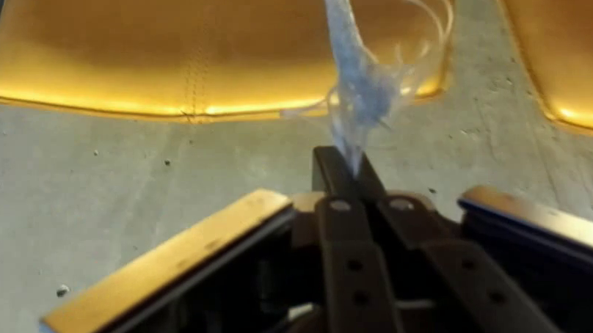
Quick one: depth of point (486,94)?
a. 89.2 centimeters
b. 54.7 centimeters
b. 54.7 centimeters
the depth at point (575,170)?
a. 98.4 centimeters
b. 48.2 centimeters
b. 48.2 centimeters
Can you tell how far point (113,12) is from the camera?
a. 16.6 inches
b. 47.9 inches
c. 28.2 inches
a. 16.6 inches
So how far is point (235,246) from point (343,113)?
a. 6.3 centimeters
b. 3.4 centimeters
a. 6.3 centimeters
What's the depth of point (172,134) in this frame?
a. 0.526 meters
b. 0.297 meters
a. 0.526 meters
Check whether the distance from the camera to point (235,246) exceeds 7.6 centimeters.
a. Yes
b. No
a. Yes
